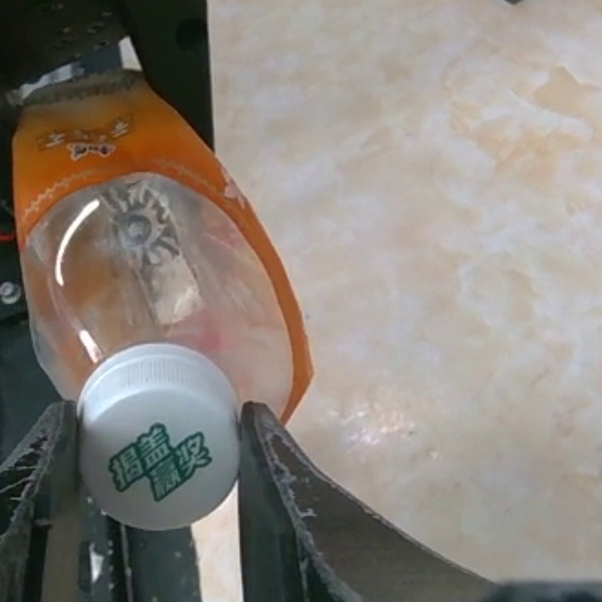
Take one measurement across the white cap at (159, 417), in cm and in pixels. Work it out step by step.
Actual size ~ 3.3 cm
Edge pixels: (159, 344), (159, 529)
Size in the image = 529 - 344 = 185 px
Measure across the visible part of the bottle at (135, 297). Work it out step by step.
Actual size ~ 5.8 cm
Edge pixels: (34, 336), (272, 247)
Size in the image = sqrt((272 - 34)**2 + (336 - 247)**2) = 254 px
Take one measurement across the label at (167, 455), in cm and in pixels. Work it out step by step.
Actual size ~ 1.7 cm
Edge pixels: (120, 492), (197, 432)
Size in the image = sqrt((197 - 120)**2 + (492 - 432)**2) = 98 px
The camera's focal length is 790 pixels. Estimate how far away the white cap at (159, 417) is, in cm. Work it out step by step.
Distance = focal length * actual size / size in the image = 790 * 3.3 / 185 = 14.1 cm
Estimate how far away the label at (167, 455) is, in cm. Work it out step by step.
Distance = focal length * actual size / size in the image = 790 * 1.7 / 98 = 13.7 cm
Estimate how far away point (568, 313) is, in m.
0.355
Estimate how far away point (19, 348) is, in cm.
45.6
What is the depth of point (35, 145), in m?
0.180
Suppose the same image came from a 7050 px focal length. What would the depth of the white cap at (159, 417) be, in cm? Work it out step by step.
Distance = focal length * actual size / size in the image = 7050 * 3.3 / 185 = 125.8 cm
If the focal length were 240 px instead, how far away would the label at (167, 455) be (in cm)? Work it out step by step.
Distance = focal length * actual size / size in the image = 240 * 1.7 / 98 = 4.2 cm
